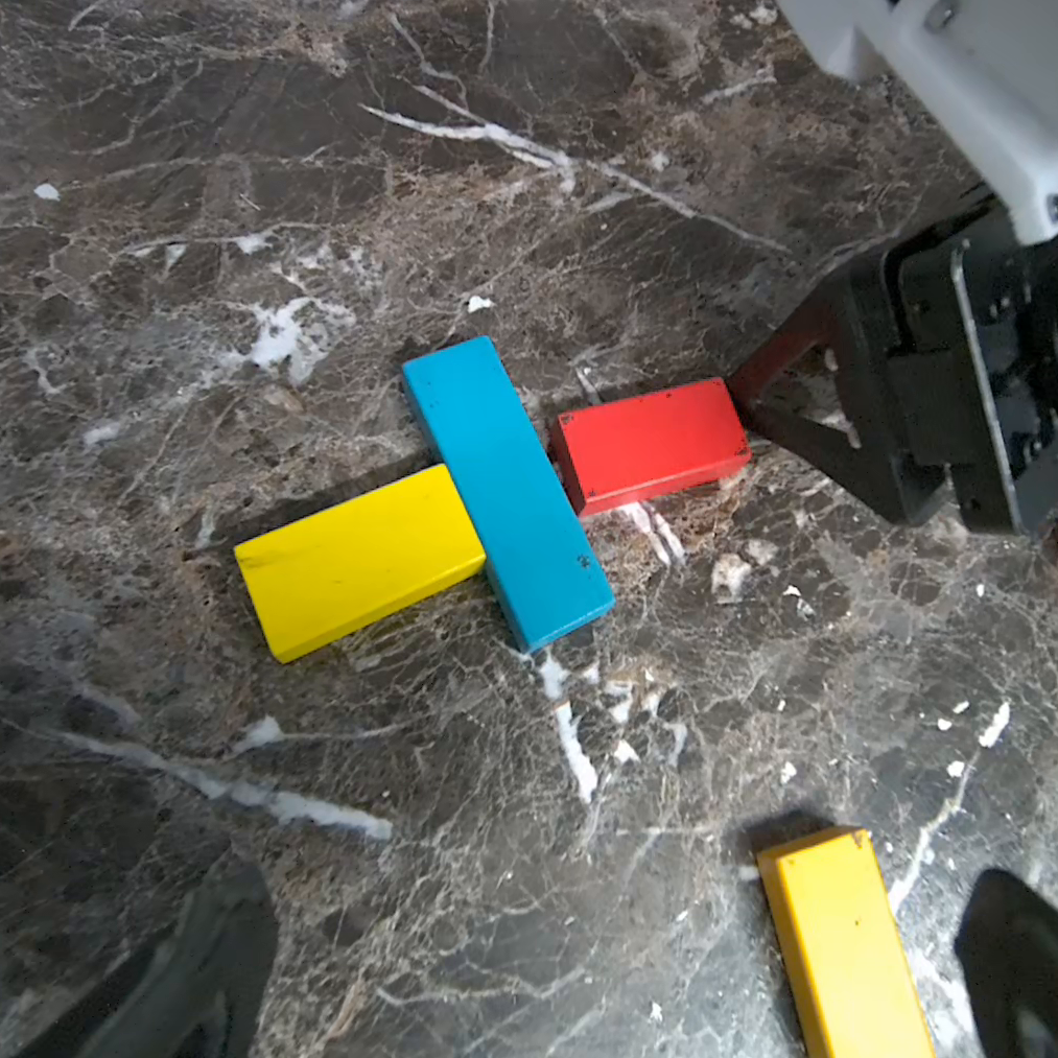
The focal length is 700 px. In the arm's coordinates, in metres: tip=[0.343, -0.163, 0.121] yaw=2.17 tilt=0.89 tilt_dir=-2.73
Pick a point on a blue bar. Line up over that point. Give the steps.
Blue bar: pixel (507, 492)
Going straight down, the gripper lands at: (516, 860)
Offset right in the picture ~ -0.009 m
Offset up in the picture ~ 0.093 m
Picture right, in the arm's axes = (cos(yaw), sin(yaw)) = (cos(2.17), sin(2.17)) = (-0.564, 0.826)
Picture up, in the arm's axes = (-sin(yaw), cos(yaw)) = (-0.826, -0.564)
Move = offset right * picture right + offset up * picture up = -0.009 * (-0.564, 0.826) + 0.093 * (-0.826, -0.564) = (-0.072, -0.060) m
Target = tip + move = (0.343, -0.163) + (-0.072, -0.060) = (0.271, -0.223) m
Distance to move = sqrt((-0.072)**2 + (-0.060)**2) = 0.094 m
Lined up before the move (within 0.02 m)? 0.094 >= 0.02, so no
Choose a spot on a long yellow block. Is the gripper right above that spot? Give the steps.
Long yellow block: pixel (853, 981)
Going straight down, the gripper lands at: (516, 860)
Offset right in the picture ~ 0.089 m
Offset up in the picture ~ -0.028 m
Picture right, in the arm's axes = (cos(yaw), sin(yaw)) = (cos(2.17), sin(2.17)) = (-0.564, 0.826)
Picture up, in the arm's axes = (-sin(yaw), cos(yaw)) = (-0.826, -0.564)
Move = offset right * picture right + offset up * picture up = 0.089 * (-0.564, 0.826) + (-0.028) * (-0.826, -0.564) = (-0.027, 0.089) m
Target = tip + move = (0.343, -0.163) + (-0.027, 0.089) = (0.316, -0.074) m
Distance to move = sqrt((-0.027)**2 + 0.089**2) = 0.093 m
Lined up (within 0.02 m)? 0.093 >= 0.02, so no
